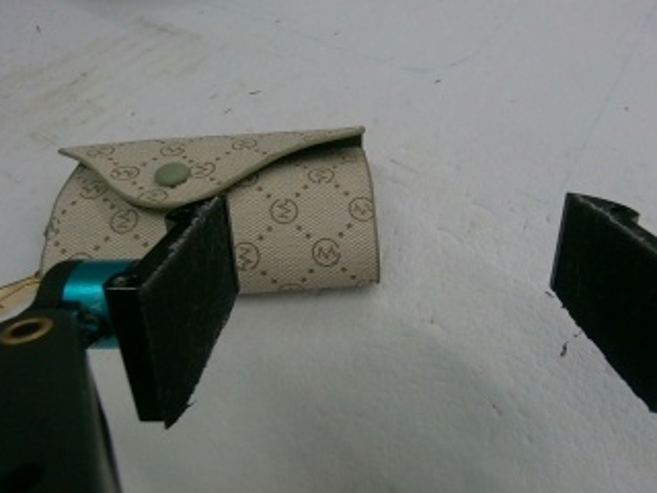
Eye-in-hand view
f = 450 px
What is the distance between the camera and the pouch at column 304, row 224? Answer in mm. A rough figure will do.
136mm
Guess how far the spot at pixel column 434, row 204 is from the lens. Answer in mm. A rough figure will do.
172mm
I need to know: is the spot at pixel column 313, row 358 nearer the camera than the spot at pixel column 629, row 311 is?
no
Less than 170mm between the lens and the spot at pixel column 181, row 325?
yes
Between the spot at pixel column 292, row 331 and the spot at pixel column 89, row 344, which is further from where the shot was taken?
the spot at pixel column 292, row 331
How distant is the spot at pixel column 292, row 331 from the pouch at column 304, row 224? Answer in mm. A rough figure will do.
34mm
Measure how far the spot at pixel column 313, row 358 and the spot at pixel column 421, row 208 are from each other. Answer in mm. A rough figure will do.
72mm
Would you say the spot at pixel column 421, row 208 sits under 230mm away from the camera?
yes
